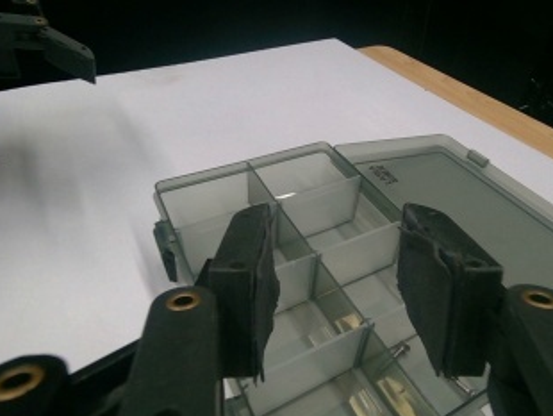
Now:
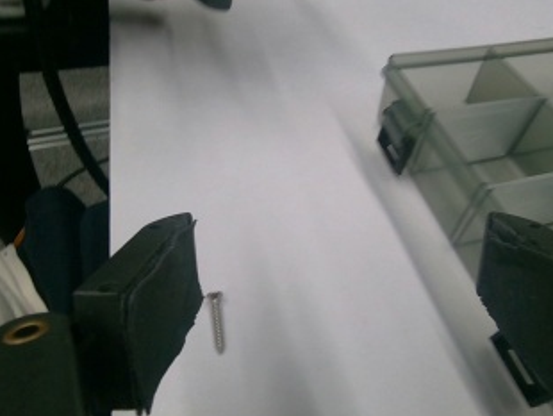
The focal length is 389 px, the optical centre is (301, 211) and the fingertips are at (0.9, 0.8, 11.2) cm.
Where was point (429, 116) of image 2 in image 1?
[174, 235]
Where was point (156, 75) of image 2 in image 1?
out of view
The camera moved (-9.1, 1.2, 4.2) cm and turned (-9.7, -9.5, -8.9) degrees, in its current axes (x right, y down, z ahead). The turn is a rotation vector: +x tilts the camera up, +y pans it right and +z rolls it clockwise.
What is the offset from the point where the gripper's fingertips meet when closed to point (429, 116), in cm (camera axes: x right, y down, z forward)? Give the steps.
Match in image 1: (174, 235)
Lens distortion: small
With the camera's turn undone = (174, 235) rotated by (9.7, 9.5, 8.9) degrees = (244, 155)
Parallax in x = 244 - 429 = -185 px
Pixels from centre = 244 - 301 = -57 px
Depth = (focal length × move right - pixels from centre × move ahead) / parallax = (389 × (-9.1) - (-57) × 4.2) / (-185) = (-3539.9 - (-239.4)) / (-185) = -3300.5 / (-185) = 17.8 cm
Right of the camera = (x - centre x) × depth / focal length = (429 - 301) × 17.8 / 389 = 5.9 cm
Down from the camera = (y - centre y) × depth / focal length = (116 - 211) × 17.8 / 389 = -4.3 cm
From the fingertips = (right, down, depth) - fingertips = (5.9, -4.3, 17.8) - (0.9, 0.8, 11.2) = (5.0, -5.1, 6.6) cm
If I closed now, would that point be between the fingertips? no
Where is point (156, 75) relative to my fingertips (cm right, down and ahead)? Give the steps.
Match in image 1: out of view, so can't triangulate
Depth ≈ 26.4 cm
Right of the camera ≈ -10.0 cm
Down from the camera ≈ -9.3 cm
From the fingertips = (right, down, depth) - fingertips = (-10.0, -9.3, 26.4) - (0.9, 0.8, 11.2) = (-10.9, -10.1, 15.2) cm
If I closed now, would that point be between the fingertips? no
